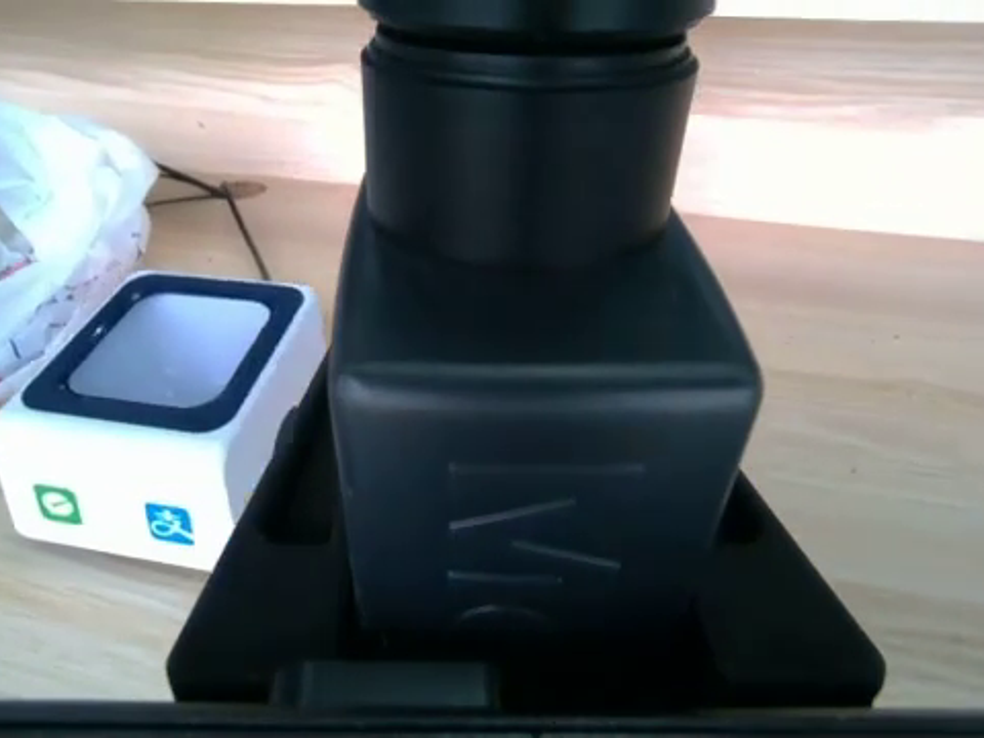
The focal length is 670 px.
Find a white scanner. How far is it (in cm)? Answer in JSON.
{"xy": [154, 443], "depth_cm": 23.2}
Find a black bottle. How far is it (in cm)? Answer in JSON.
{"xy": [534, 429], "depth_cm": 5.7}
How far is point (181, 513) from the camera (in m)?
0.240
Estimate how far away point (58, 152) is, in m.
0.495
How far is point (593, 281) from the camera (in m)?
0.066
